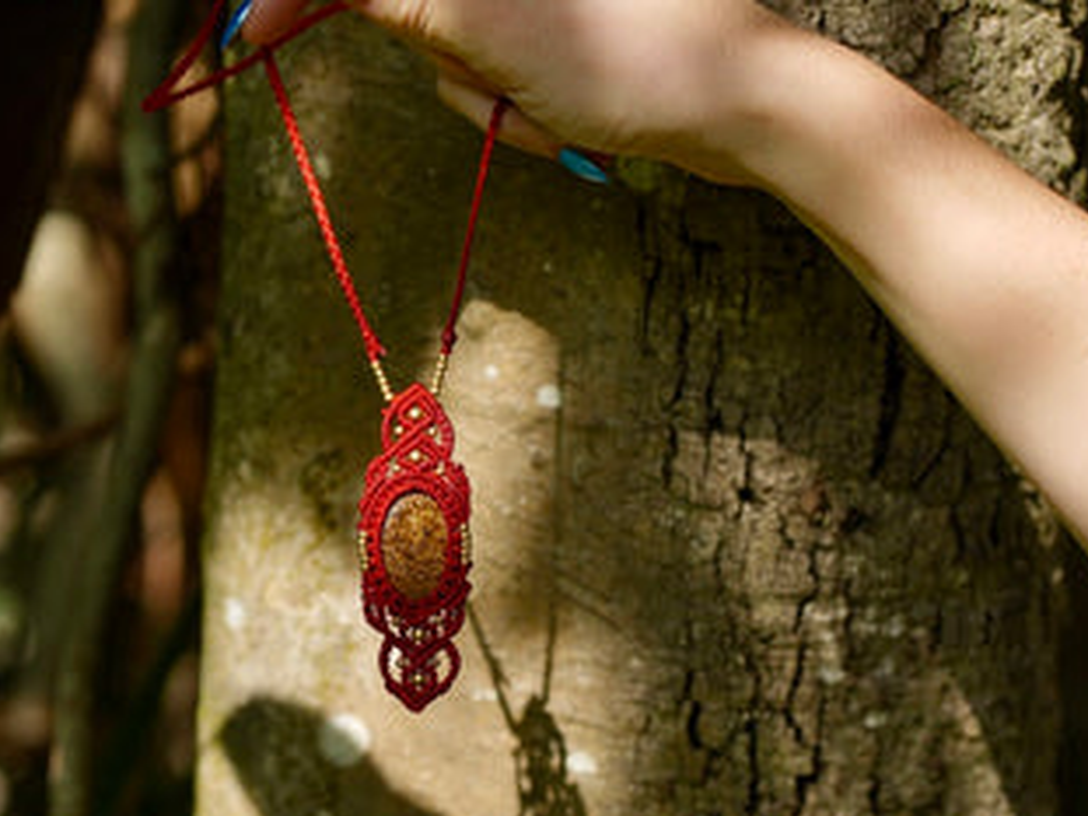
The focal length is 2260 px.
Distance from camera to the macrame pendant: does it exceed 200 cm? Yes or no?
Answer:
No
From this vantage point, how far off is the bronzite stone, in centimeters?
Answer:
65.8
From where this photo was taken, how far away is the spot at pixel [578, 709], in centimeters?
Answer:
72.7
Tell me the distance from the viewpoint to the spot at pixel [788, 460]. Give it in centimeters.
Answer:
71.0
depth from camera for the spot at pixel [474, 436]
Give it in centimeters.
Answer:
72.8
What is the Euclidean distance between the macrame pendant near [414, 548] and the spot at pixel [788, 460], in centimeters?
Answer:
13.1
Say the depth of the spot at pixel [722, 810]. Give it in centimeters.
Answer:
72.5
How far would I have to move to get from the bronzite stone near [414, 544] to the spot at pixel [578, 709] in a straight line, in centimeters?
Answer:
10.3
